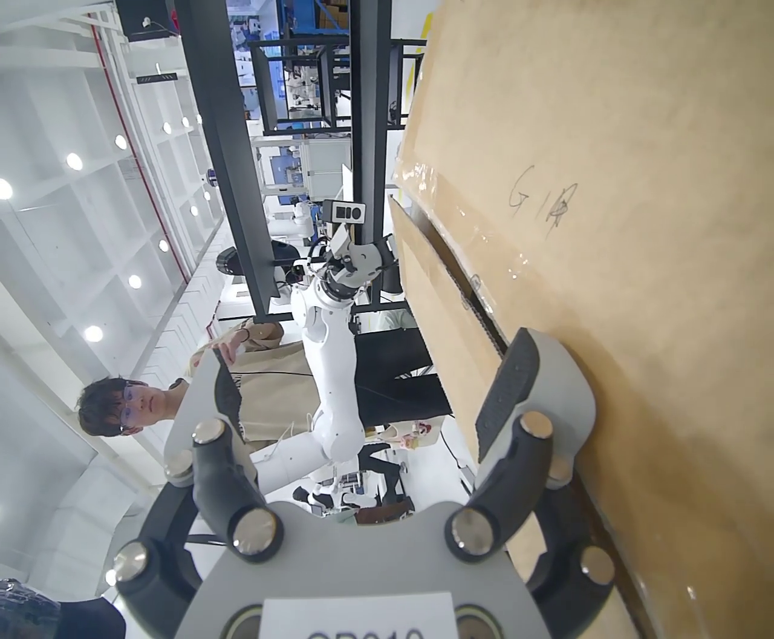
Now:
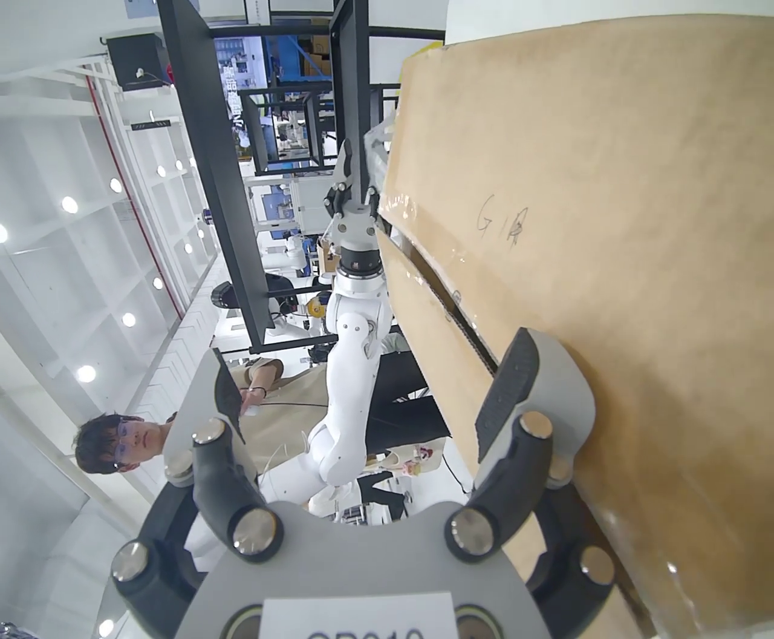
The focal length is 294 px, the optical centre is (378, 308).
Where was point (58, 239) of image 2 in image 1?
[63, 197]
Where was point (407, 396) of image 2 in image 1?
[410, 373]
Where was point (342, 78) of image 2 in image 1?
[360, 29]
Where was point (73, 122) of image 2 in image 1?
[78, 74]
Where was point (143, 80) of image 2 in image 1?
[150, 29]
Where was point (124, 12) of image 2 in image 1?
out of view
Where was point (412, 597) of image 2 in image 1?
on the gripper
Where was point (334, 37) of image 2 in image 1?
out of view
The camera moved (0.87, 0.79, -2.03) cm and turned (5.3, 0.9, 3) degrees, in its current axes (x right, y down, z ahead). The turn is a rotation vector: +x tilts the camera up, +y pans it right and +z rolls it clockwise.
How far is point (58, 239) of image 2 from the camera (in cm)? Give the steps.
In image 1: (63, 197)
Lens distortion: too large to triangulate
Depth by eye ≈ 341.0 cm
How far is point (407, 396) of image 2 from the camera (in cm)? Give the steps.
In image 1: (410, 373)
Lens distortion: small
With the camera's turn undone = (410, 373) rotated by (-5.3, -0.9, -3) degrees = (410, 400)
Disparity in y = 400 - 396 = 4 px, too small to triangulate
Depth by eye ≈ 100.4 cm
